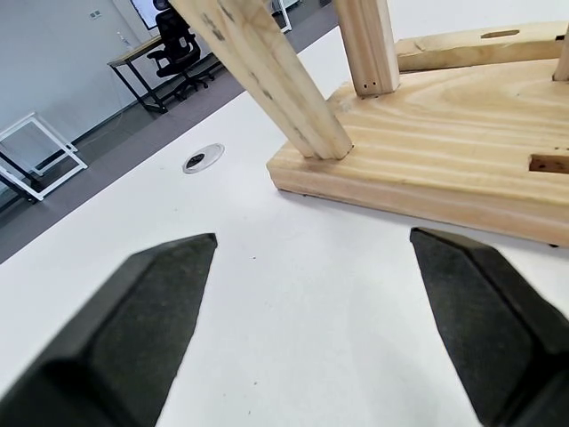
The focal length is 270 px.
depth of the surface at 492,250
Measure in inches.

The camera is 2.7 inches from the surface at 492,250.

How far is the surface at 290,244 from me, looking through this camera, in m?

Close to 0.201 meters.

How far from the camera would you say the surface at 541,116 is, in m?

Close to 0.159 meters.

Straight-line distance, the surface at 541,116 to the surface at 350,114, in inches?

I'd say 5.1 inches.

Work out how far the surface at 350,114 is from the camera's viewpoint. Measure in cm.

Maybe 23.6 centimeters.

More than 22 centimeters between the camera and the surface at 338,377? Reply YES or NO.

NO

